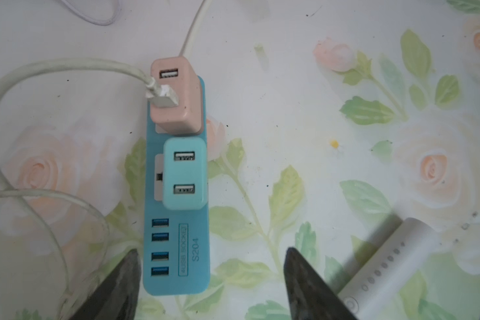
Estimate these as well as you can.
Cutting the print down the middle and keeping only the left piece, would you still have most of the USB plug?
yes

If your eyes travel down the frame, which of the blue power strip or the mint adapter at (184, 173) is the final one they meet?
the blue power strip

